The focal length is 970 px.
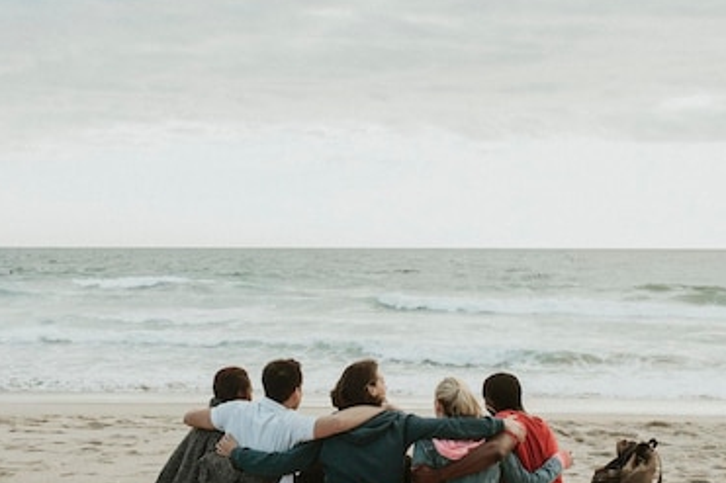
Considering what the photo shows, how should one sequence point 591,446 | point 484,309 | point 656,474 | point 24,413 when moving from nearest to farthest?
point 656,474
point 591,446
point 24,413
point 484,309

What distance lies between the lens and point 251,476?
5.19 metres

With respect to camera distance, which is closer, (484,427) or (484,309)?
(484,427)

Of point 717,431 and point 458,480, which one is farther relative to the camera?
point 717,431

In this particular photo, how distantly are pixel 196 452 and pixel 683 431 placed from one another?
6.62m

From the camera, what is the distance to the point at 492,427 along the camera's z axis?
5189 mm

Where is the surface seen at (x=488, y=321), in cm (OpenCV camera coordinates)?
(351, 227, 2744)

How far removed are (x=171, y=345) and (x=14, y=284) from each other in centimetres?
2067

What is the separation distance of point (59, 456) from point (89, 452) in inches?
11.4

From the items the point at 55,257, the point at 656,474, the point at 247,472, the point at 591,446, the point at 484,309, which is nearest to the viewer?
the point at 247,472

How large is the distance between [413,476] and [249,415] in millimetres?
963

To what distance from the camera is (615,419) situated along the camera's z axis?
11332 millimetres

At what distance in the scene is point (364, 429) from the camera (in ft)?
16.8

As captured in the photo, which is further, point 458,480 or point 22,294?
point 22,294

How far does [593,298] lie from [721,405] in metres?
23.0

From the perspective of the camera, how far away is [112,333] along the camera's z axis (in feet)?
74.3

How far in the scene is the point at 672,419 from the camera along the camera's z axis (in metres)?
11.6

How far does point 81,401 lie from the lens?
40.6 feet

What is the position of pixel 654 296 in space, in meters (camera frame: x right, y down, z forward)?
(10.83, 2.06, 36.67)

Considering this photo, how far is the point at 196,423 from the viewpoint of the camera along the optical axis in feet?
17.1

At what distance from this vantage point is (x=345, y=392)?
206 inches

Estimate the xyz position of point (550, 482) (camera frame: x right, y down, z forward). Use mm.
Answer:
(1064, 1369, 5545)

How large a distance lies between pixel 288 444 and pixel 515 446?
49.2 inches
